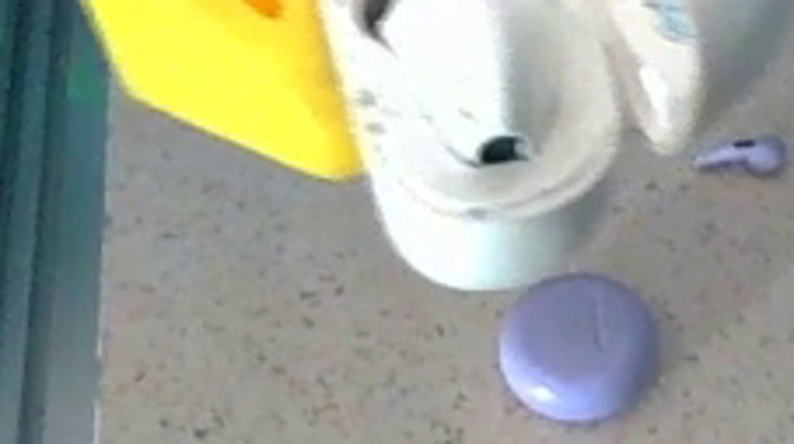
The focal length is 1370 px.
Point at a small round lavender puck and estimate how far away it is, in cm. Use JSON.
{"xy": [578, 351], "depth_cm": 41.7}
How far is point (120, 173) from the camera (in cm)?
49.7
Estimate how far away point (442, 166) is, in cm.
10.9
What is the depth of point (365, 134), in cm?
11.5
